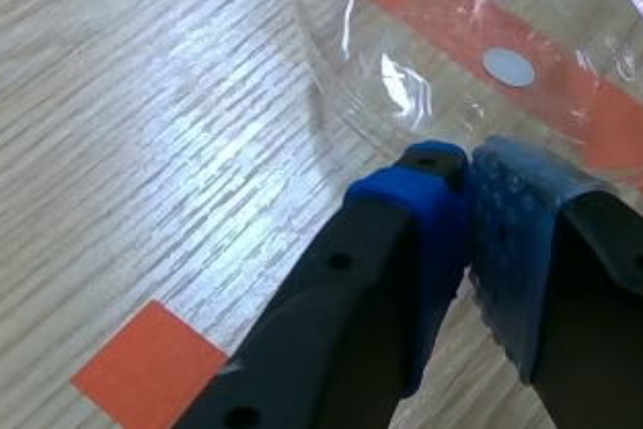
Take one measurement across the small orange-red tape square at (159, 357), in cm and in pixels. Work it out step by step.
Real span ≈ 2.0 cm
Edges: (110, 416), (187, 326)
Span in pixels = √((187 − 110)² + (416 − 326)²) = 118 px
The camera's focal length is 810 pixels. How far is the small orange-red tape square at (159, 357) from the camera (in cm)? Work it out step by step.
Depth = focal length × real span ÷ span in pixels = 810 × 2.0 ÷ 118 = 13.7 cm
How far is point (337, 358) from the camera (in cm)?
7.4
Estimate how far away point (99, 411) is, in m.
0.14
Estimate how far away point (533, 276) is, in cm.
10.4
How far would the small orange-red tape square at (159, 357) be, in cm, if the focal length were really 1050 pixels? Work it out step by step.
Depth = focal length × real span ÷ span in pixels = 1050 × 2.0 ÷ 118 = 17.8 cm
